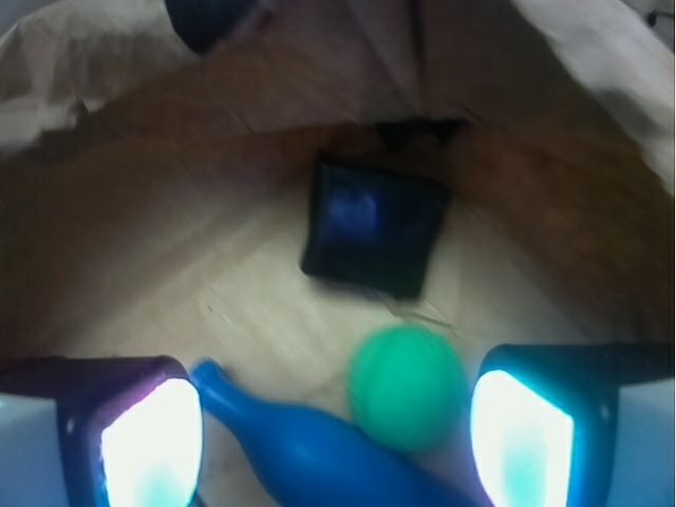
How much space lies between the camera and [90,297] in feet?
0.449

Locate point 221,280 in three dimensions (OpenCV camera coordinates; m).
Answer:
(-0.042, 0.009, 0.147)

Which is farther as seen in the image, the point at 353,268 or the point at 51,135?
the point at 353,268

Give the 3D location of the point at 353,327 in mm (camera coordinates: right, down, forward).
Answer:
(13, 28, 140)

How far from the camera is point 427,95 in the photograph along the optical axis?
0.094 meters

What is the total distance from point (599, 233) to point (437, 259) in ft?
0.195

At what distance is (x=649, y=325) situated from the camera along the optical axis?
11.7cm

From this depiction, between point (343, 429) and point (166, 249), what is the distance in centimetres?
9.8

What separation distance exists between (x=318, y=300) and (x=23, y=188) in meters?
0.107

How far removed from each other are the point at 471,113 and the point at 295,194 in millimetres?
78

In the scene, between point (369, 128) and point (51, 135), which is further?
point (369, 128)

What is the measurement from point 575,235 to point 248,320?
133 mm

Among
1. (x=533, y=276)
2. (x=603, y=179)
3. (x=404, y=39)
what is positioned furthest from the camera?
(x=533, y=276)

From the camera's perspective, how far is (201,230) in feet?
0.480

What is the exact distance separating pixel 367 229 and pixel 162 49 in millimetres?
77

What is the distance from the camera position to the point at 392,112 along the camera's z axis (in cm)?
10.1

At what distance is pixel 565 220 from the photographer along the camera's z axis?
13.0 cm

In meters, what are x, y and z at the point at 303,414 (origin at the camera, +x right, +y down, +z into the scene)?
(-0.006, 0.051, 0.113)

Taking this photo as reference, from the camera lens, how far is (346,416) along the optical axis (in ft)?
0.430

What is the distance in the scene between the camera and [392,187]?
4.45 inches

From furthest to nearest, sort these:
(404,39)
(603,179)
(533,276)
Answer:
1. (533,276)
2. (603,179)
3. (404,39)

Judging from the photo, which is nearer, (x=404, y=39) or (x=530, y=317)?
(x=404, y=39)

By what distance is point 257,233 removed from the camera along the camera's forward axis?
0.151 meters
